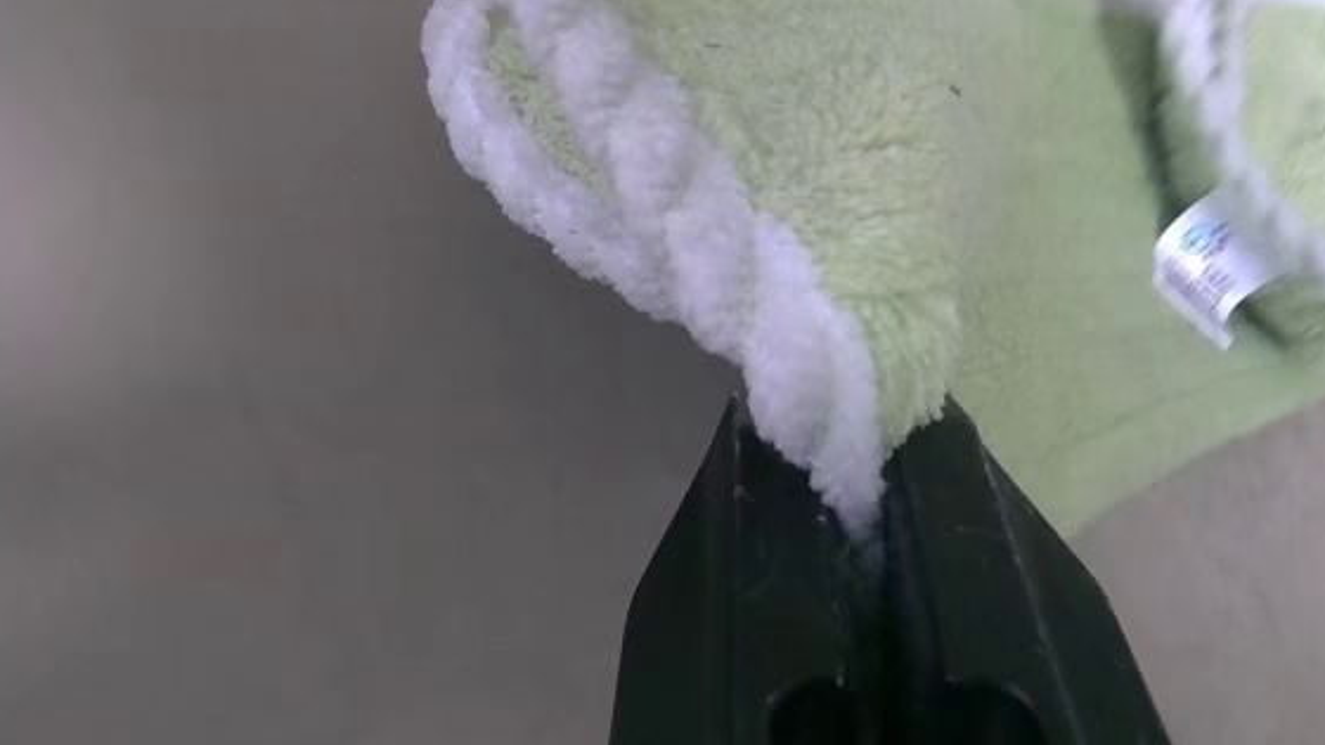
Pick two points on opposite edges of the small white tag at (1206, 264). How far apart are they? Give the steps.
Actual size: about 2.2 cm
Opposite edges: (1168, 227), (1244, 302)
Size in pixels = sqrt((1244 - 1168)^2 + (302 - 227)^2) = 107 px
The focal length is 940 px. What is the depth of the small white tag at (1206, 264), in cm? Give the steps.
Distance from the camera = focal length * actual size / size in pixels = 940 * 2.2 / 107 = 19.3 cm
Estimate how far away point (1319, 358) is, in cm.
20.0
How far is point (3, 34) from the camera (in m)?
0.098
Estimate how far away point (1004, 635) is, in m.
0.061
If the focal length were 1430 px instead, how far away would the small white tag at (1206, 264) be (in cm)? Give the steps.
Distance from the camera = focal length * actual size / size in pixels = 1430 * 2.2 / 107 = 29.4 cm
